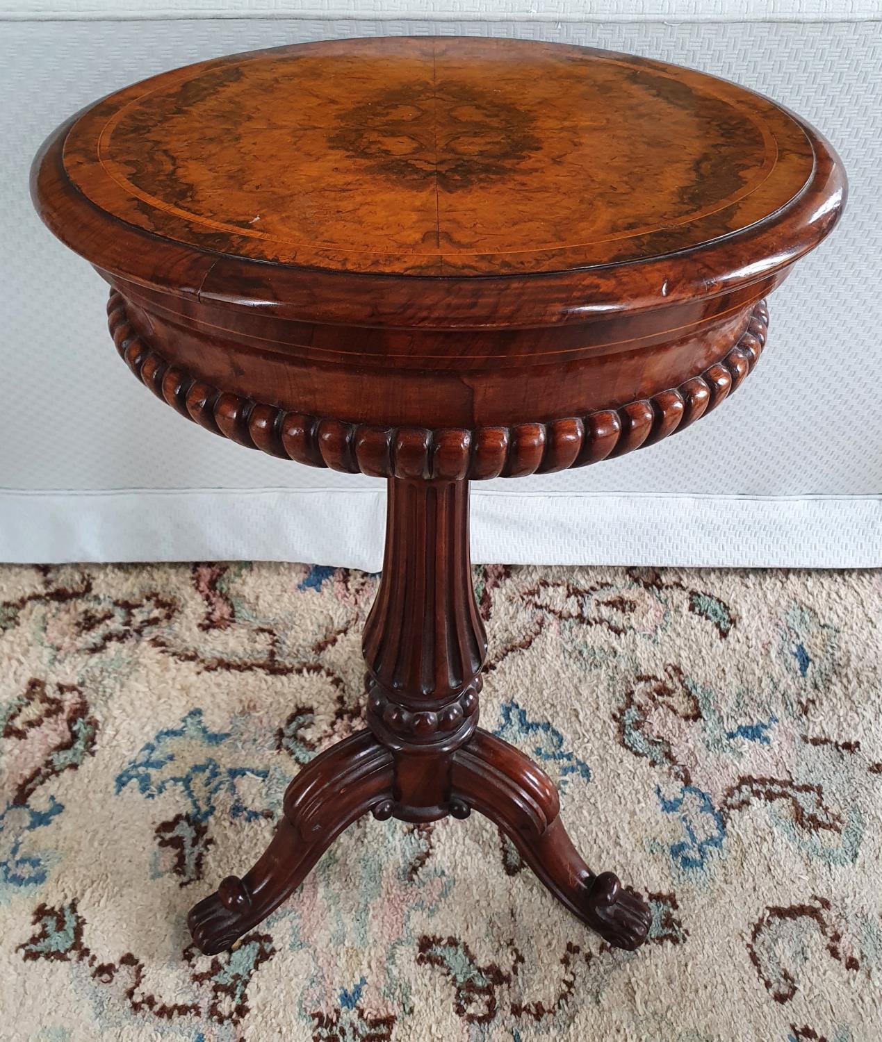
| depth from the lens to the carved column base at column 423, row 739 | 46 in |
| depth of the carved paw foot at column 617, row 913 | 47 in |
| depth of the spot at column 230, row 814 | 52 in |
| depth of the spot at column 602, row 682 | 59 in |
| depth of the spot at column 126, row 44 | 51 in |
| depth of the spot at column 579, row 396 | 33 in |
